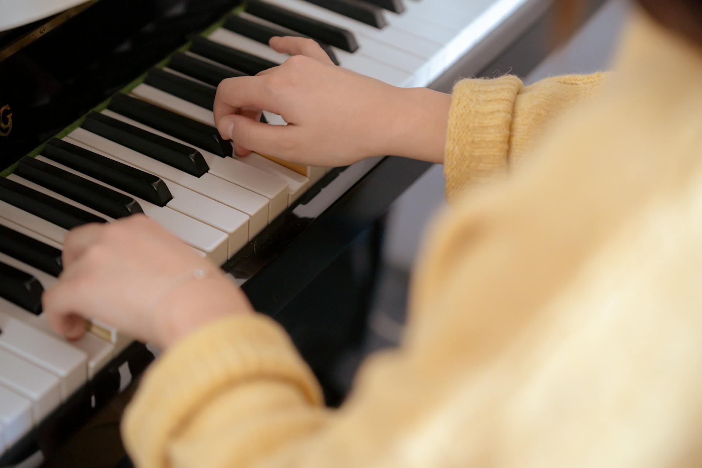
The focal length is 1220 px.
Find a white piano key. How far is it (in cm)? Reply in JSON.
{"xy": [211, 215], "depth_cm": 77.8}
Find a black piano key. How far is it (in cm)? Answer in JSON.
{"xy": [109, 172], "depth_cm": 79.8}
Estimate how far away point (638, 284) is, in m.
0.530
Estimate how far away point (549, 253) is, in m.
0.527
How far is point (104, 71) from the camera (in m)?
0.865
